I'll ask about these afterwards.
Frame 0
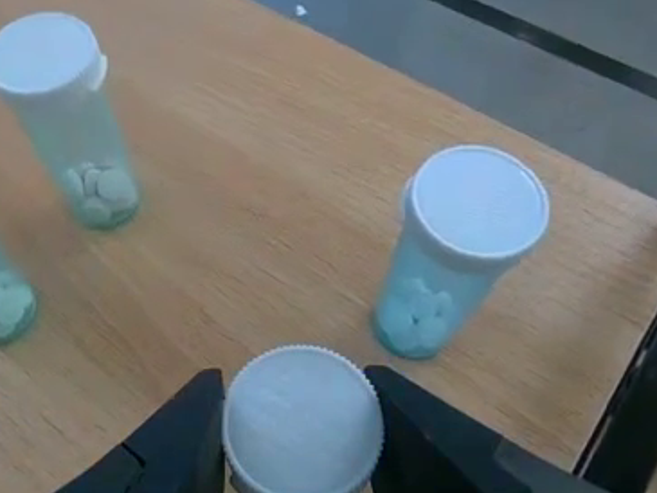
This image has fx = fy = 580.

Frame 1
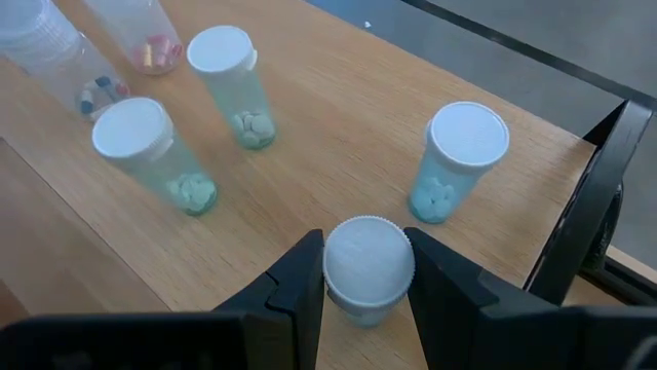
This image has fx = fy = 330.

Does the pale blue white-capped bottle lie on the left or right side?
right
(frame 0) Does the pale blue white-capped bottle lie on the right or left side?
right
